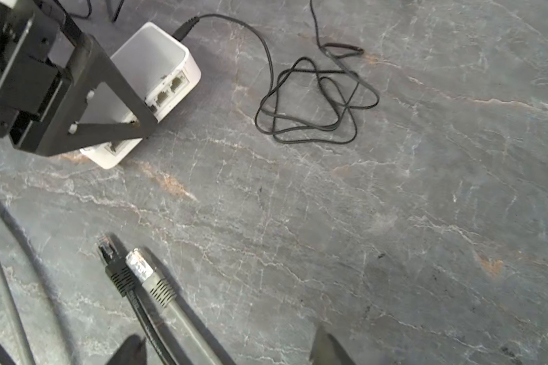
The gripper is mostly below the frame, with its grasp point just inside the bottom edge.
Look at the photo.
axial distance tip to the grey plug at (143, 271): 4.4 inches.
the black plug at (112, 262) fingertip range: 6.2 inches.
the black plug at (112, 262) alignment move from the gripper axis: Left: 3.1 inches, then down: 2.8 inches.
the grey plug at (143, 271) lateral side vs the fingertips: Left.
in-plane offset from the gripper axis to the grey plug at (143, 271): Left: 2.3 inches, then down: 3.0 inches.
